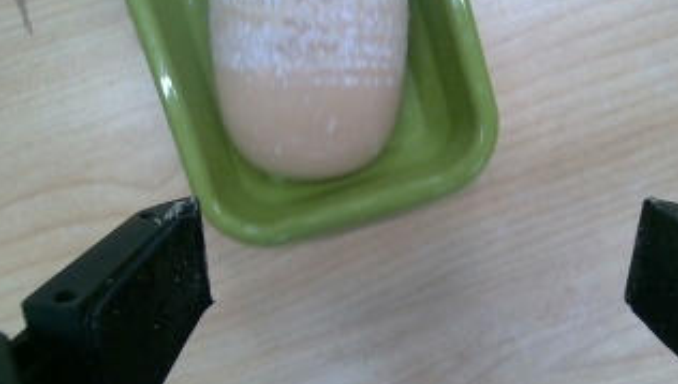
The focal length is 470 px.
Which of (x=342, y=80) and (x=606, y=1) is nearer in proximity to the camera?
(x=342, y=80)

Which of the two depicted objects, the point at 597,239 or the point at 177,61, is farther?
the point at 597,239

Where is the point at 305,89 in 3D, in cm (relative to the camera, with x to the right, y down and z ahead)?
(-0.9, -2.9, 13.4)

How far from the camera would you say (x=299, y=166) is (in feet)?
0.47

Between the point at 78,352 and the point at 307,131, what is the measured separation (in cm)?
8.8

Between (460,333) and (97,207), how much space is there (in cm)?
14.8

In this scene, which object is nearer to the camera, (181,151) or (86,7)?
(181,151)

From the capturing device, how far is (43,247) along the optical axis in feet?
0.61

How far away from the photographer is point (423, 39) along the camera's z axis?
0.523 feet

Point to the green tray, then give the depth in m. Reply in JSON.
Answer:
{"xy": [462, 114], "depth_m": 0.148}

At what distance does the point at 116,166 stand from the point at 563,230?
170mm

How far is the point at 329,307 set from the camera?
18.0 centimetres

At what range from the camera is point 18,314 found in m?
0.19

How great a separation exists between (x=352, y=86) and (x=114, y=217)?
10.8 centimetres

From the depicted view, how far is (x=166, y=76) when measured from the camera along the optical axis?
0.14m

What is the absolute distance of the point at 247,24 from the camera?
13.3 cm

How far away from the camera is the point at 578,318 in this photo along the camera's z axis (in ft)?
0.57

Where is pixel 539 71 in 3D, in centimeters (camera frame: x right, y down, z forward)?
(7.3, -4.4, 16.6)
